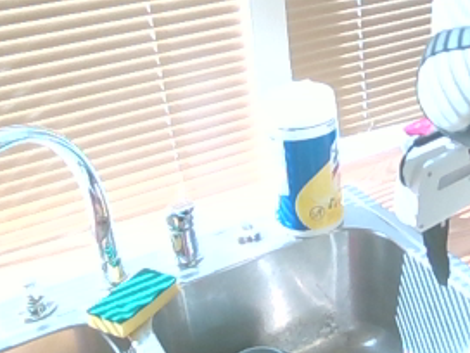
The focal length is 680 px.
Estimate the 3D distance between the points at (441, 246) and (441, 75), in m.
0.253
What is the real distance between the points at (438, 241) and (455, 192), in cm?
6.2
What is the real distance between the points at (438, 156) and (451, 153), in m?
0.019
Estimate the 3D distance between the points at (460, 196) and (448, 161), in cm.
5.1
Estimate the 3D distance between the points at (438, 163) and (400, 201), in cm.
5.7
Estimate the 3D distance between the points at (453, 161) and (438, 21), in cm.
14.0
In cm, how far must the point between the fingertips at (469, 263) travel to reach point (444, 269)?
5.8
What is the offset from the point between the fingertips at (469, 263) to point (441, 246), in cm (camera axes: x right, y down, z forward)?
-4.2, -3.1, -6.2
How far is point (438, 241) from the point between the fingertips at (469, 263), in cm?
8.5
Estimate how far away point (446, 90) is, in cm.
53.1
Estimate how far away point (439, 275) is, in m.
0.753
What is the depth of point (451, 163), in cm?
67.7
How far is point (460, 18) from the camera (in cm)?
62.6
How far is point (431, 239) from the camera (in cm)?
73.1
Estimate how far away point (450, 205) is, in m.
0.695
